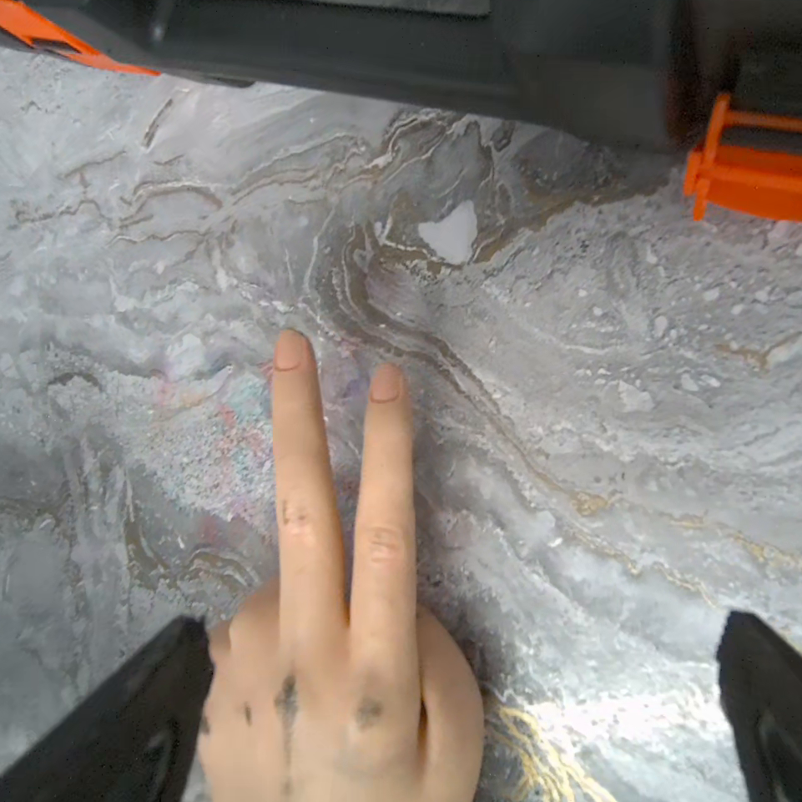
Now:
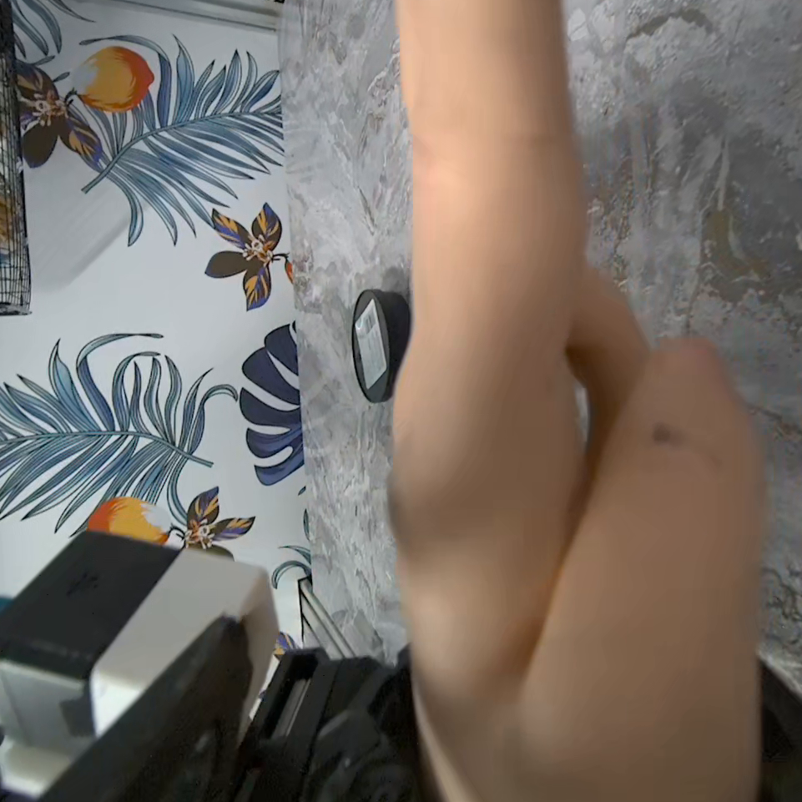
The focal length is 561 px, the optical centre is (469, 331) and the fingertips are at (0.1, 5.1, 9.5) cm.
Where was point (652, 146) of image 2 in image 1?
[80, 471]
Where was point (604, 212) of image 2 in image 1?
[55, 524]
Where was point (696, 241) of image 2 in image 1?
[122, 545]
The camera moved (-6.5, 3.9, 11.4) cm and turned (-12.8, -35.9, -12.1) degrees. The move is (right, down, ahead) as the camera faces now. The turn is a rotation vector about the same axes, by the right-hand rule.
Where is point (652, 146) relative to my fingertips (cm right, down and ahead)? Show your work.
In image 1: (80, 471)
Lens distortion: small
Without the rotation = (80, 471) rotated by (12.8, 35.9, 12.1) degrees = (478, 292)
Shift in x = 478 - 652 = -174 px
Pixels from centre = 478 - 469 = 9 px
Depth = (focal length × move right - pixels from centre × move ahead) / shift = (561 × (-6.5) - 9 × 11.4) / (-174) = (-3646.5 - 102.6) / (-174) = -3749.1 / (-174) = 21.5 cm
Right of the camera ≈ 7.1 cm
Down from the camera ≈ -6.6 cm
From the fingertips = (right, down, depth) - fingertips = (7.1, -6.6, 21.5) - (0.1, 5.1, 9.5) = (7.0, -11.7, 12.0) cm
Between the fingers? no
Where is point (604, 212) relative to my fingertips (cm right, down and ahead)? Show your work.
In image 1: (55, 524)
Lens distortion: small
Without the rotation = (55, 524) rotated by (12.8, 35.9, 12.1) degrees = (457, 328)
Shift in x = 457 - 604 = -147 px
Pixels from centre = 457 - 469 = -12 px
Depth = (focal length × move right - pixels from centre × move ahead) / shift = (561 × (-6.5) - (-12) × 11.4) / (-147) = (-3646.5 - (-136.8)) / (-147) = -3509.7 / (-147) = 23.9 cm
Right of the camera ≈ 5.8 cm
Down from the camera ≈ -4.7 cm
From the fingertips = (right, down, depth) - fingertips = (5.8, -4.7, 23.9) - (0.1, 5.1, 9.5) = (5.7, -9.8, 14.4) cm
Between the fingers? no
